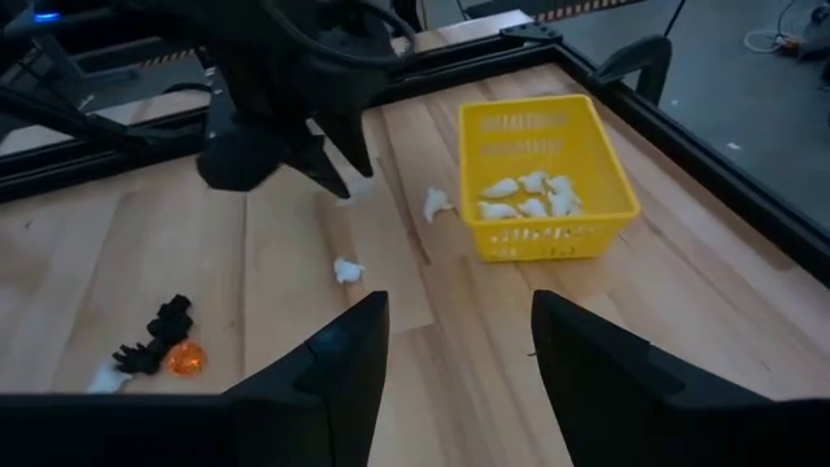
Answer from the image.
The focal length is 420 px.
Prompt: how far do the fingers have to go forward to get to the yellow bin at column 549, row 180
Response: 0.261 metres

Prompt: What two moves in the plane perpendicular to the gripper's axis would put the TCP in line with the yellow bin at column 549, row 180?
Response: 0.101 metres to the right, 0.028 metres down

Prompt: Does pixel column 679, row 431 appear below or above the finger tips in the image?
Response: below

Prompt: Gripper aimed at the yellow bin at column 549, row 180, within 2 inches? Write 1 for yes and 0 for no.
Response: 0

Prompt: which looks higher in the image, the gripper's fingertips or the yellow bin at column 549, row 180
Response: the yellow bin at column 549, row 180

